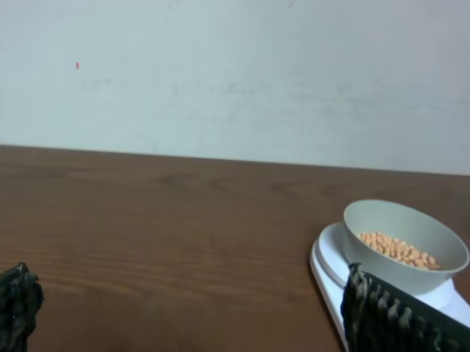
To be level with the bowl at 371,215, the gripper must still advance 25.5 cm.
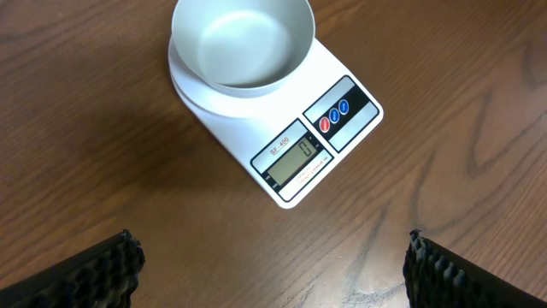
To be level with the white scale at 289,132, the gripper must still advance 18.8 cm.
